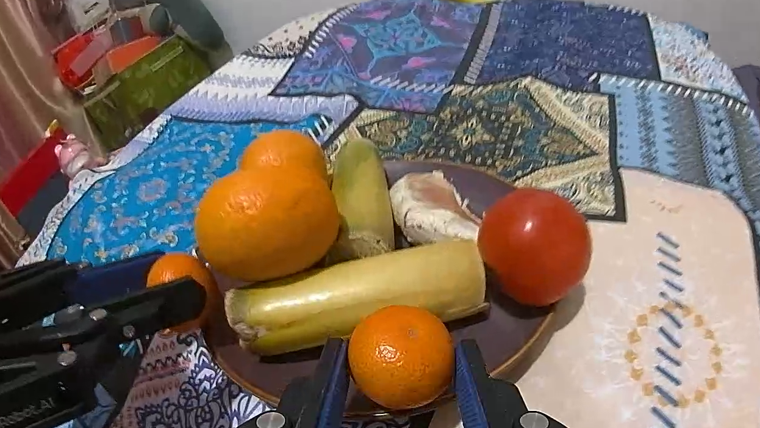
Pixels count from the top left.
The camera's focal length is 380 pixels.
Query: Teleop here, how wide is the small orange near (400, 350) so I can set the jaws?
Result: Around 3.2 centimetres.
